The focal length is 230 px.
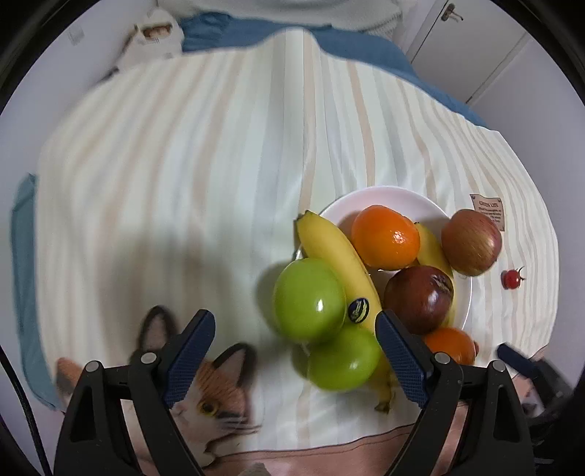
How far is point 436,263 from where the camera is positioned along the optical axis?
0.614ft

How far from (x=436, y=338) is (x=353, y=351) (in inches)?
2.77

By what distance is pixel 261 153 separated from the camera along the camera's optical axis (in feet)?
0.60

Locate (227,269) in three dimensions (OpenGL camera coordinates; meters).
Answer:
(-0.050, -0.018, -0.166)

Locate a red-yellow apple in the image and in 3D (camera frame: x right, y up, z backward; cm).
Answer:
(472,242), at (15.9, 0.3, -15.1)

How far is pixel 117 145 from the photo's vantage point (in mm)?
152

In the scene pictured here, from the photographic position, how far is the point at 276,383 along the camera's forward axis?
0.513ft

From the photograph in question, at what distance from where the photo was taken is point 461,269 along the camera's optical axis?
0.553 feet

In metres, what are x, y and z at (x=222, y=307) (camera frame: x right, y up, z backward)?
(-0.053, -0.046, -0.156)

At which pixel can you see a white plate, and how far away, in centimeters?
(380, 198), 20.0 centimeters

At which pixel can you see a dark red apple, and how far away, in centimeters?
(419,298), 15.3 centimeters

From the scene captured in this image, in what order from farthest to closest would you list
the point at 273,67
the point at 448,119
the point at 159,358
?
the point at 448,119, the point at 273,67, the point at 159,358

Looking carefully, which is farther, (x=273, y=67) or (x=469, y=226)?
(x=273, y=67)

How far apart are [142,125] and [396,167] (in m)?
0.27

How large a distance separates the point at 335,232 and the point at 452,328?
13.2 centimetres

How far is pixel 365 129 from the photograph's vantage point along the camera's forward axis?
0.692ft

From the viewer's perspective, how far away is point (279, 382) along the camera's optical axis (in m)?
0.16

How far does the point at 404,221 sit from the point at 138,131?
0.27m

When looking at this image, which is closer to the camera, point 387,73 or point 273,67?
point 273,67

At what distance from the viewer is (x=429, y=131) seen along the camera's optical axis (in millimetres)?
229
